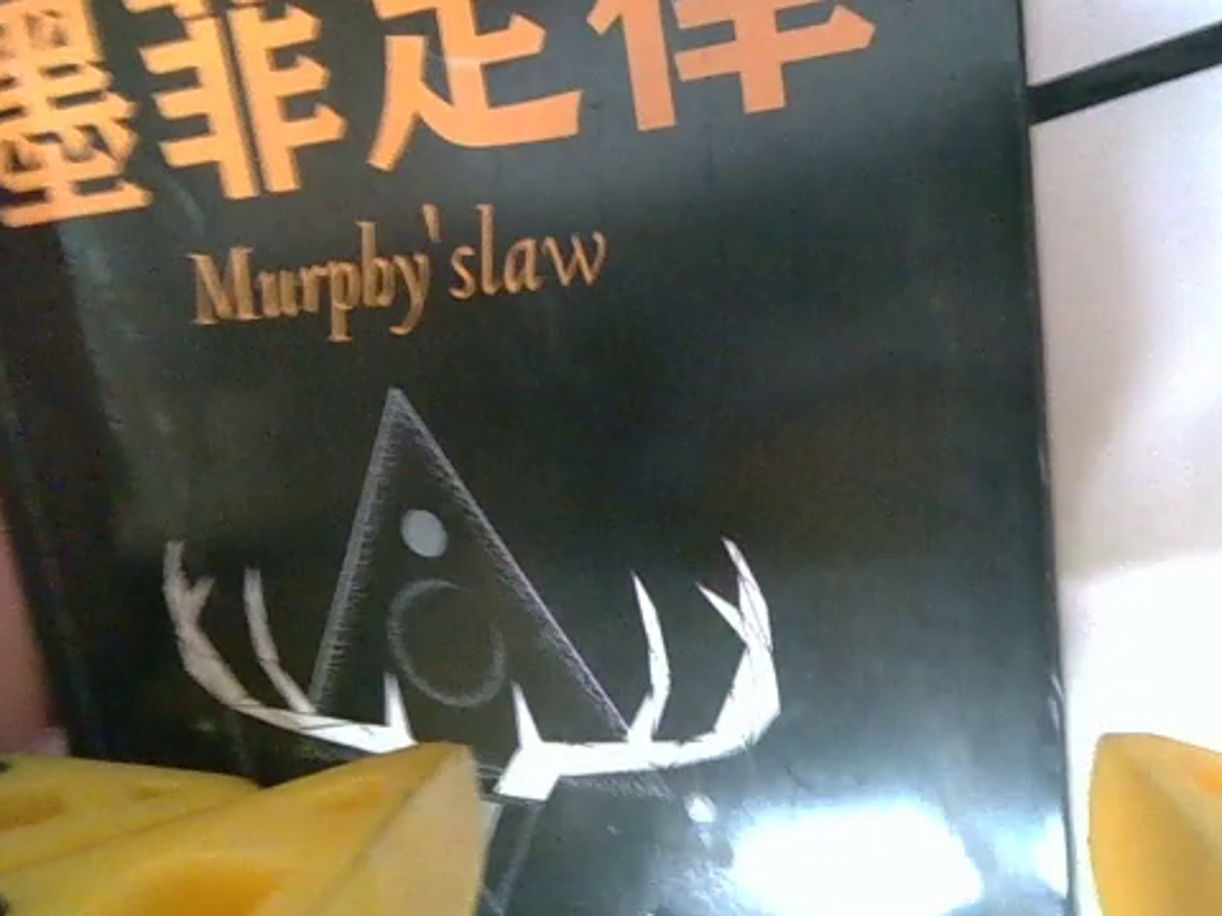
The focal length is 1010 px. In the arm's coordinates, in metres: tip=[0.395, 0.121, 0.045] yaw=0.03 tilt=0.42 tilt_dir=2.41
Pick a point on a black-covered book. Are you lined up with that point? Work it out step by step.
Black-covered book: at (496, 287)
Where the gripper would land: (851, 669)
Gap right in the image ≈ -0.037 m
Gap up in the image ≈ 0.046 m
Image right, in the arm's axes = (cos(yaw), sin(yaw)) = (cos(0.03), sin(0.03)) = (1.000, 0.030)
Image up, in the arm's axes = (-sin(yaw), cos(yaw)) = (-0.030, 1.000)
Move = gap right × image right + gap up × image up = -0.037 × (1.000, 0.030) + 0.046 × (-0.030, 1.000) = (-0.038, 0.045) m
Goal = tip + move = (0.395, 0.121) + (-0.038, 0.045) = (0.357, 0.166) m
Length of the move = √((-0.038)² + 0.045²) = 0.059 m
Lined up (within 0.02 m)? 0.059 ≥ 0.02, so no
